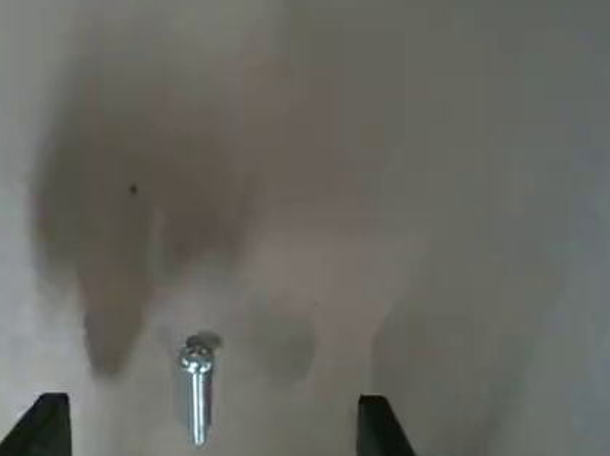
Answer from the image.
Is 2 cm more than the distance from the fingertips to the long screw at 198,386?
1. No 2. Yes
2

